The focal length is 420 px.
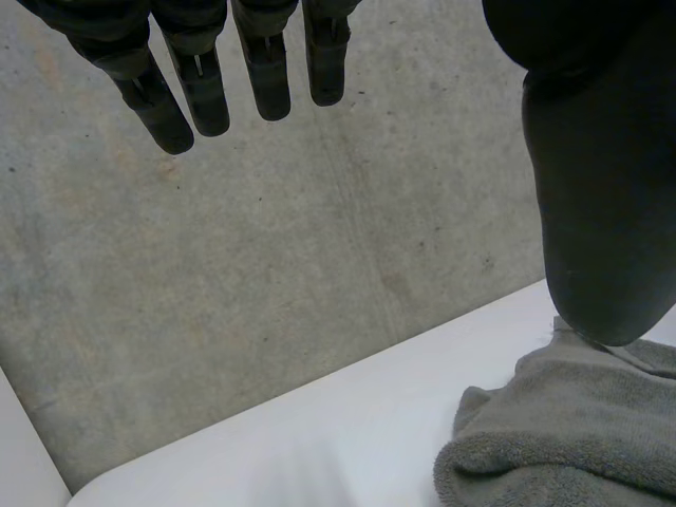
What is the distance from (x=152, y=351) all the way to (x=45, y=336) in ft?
0.492

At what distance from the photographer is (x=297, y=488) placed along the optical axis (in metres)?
0.466

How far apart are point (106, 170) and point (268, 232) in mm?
251

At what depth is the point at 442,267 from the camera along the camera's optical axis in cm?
74.2

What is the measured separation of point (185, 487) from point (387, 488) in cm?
28.5

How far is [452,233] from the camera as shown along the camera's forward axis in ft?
2.424

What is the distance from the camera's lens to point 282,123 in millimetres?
647

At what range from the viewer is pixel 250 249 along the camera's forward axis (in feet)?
2.165

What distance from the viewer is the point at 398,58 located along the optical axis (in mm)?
678

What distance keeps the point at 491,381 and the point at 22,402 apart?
2.213 feet

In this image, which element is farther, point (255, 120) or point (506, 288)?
point (506, 288)

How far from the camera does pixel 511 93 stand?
73.2cm

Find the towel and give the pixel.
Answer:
(570, 433)

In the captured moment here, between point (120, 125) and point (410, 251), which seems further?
point (410, 251)

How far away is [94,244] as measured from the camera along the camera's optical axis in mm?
607

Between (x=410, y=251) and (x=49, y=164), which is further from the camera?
(x=410, y=251)

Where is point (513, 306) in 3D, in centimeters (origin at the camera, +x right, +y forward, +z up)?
(30.4, 71.9, -8.7)

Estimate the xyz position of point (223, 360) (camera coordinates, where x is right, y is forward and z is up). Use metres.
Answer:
(-0.188, 0.671, -0.168)
